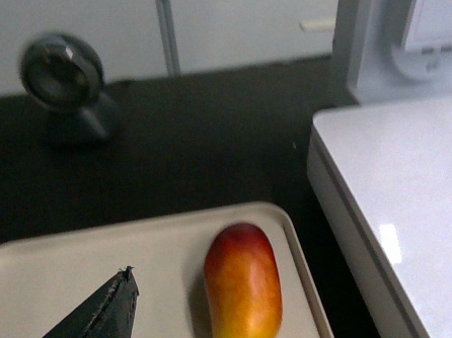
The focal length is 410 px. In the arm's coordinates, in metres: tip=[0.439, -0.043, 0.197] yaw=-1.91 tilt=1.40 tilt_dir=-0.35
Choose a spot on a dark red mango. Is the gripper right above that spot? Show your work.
Dark red mango: pixel (243, 290)
Going straight down, the gripper lands: below the picture
Error right in the picture ~ -0.021 m
Error up in the picture ~ 0.119 m
Picture right, in the arm's axes = (cos(yaw), sin(yaw)) = (cos(-1.91), sin(-1.91)) = (-0.333, -0.943)
Picture up, in the arm's axes = (-sin(yaw), cos(yaw)) = (0.943, -0.333)
Move = error right * picture right + error up * picture up = -0.021 * (-0.333, -0.943) + 0.119 * (0.943, -0.333) = (0.119, -0.020) m
Goal = tip + move = (0.439, -0.043) + (0.119, -0.020) = (0.558, -0.063) m
Distance to move = sqrt(0.119**2 + (-0.020)**2) = 0.121 m
Lined up (within 0.02 m)? 0.121 >= 0.02, so no
